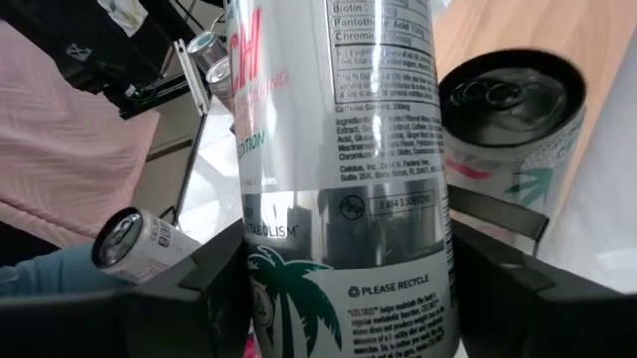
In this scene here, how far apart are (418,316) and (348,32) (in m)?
0.06

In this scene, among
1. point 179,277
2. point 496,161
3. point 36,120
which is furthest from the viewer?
point 36,120

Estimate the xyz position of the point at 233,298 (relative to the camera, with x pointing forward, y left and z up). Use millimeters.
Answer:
(74, 19, -28)

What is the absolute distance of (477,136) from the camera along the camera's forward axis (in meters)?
0.13

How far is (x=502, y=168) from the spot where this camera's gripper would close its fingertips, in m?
0.07

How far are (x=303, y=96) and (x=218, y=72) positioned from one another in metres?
0.40

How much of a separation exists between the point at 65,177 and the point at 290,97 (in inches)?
90.35

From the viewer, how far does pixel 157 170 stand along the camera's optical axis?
2.13 metres

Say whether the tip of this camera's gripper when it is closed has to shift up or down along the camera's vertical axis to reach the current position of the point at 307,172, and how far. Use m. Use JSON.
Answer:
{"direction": "up", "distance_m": 0.019}

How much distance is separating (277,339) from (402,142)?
0.172 ft

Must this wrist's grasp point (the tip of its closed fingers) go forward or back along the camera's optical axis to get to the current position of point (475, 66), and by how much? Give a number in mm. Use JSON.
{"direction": "forward", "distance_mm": 36}

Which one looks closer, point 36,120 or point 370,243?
point 370,243

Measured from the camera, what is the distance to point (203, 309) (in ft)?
0.20

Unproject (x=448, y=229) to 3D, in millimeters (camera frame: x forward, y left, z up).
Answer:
(80, -33, -13)

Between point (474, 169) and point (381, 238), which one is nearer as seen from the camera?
point (381, 238)

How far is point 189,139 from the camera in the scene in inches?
85.33

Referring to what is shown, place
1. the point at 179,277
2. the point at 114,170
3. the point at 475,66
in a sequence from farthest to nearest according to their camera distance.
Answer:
the point at 114,170
the point at 475,66
the point at 179,277

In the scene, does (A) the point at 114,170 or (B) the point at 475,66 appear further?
(A) the point at 114,170

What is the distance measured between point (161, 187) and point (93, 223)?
474mm

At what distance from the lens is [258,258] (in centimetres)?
7.5

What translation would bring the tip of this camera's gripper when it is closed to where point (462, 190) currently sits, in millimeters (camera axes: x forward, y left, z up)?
(28, -52, 13)

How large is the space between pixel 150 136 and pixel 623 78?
262.2 centimetres

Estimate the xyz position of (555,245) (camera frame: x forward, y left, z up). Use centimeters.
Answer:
(26.7, -20.1, -5.7)

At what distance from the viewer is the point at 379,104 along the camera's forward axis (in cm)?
6.9

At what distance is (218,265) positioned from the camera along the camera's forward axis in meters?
0.07

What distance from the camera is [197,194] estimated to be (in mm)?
506

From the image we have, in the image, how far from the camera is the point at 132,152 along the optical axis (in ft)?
7.39
